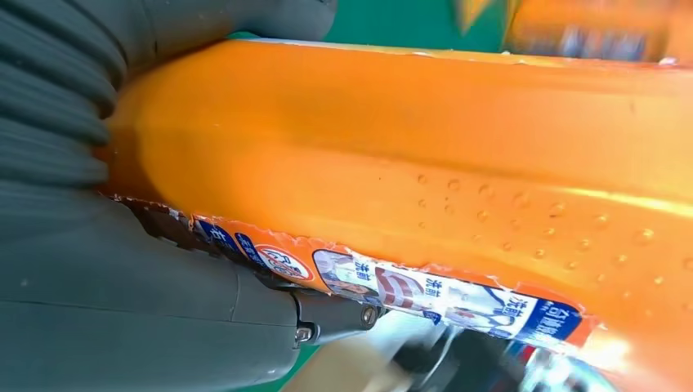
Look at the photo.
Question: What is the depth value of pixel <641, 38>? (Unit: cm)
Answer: 43.1

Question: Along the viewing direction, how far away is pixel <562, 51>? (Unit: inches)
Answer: 20.2

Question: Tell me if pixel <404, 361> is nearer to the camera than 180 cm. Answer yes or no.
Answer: yes

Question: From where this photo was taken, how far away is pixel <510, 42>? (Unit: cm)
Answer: 57.1

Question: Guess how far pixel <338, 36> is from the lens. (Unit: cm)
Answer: 37.6

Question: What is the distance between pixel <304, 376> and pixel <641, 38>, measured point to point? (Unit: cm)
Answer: 69.8

